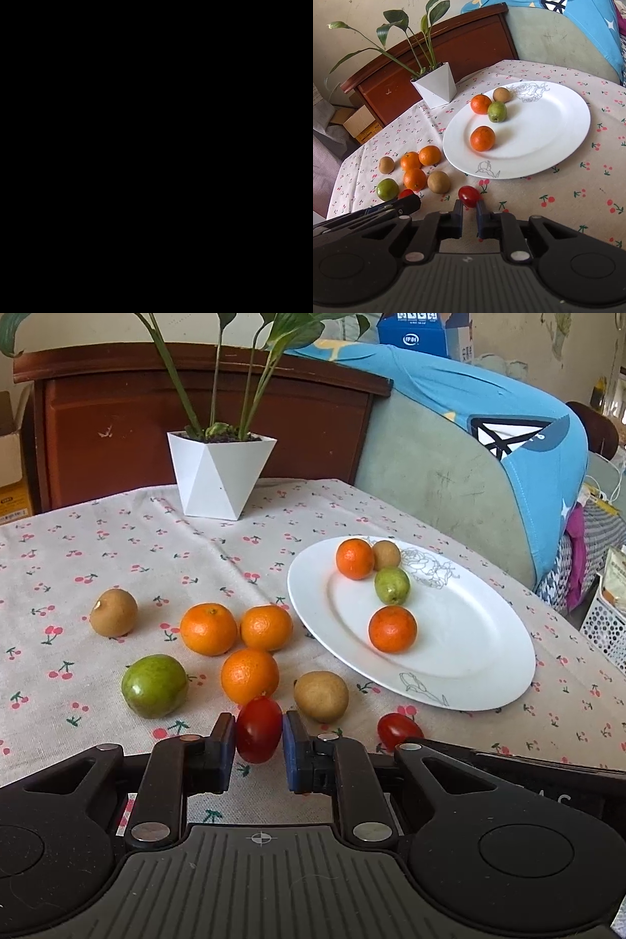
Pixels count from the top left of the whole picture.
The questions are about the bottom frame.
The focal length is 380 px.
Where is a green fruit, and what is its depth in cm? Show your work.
Location: (153, 686)
Endpoints: (124, 701), (184, 671)
Apparent size = √((184 − 124)² + (701 − 671)²) = 67 px
Real size ≈ 3.2 cm
Depth = focal length × real size ÷ apparent size = 380 × 3.2 ÷ 67 = 18.1 cm
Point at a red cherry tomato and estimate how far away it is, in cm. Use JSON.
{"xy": [259, 729], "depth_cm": 14.2}
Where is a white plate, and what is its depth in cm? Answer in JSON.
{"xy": [480, 635], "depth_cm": 26.6}
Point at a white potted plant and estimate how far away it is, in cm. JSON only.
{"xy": [220, 476], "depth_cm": 33.6}
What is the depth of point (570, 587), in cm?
57.9
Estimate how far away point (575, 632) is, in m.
0.302
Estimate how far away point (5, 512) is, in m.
0.426
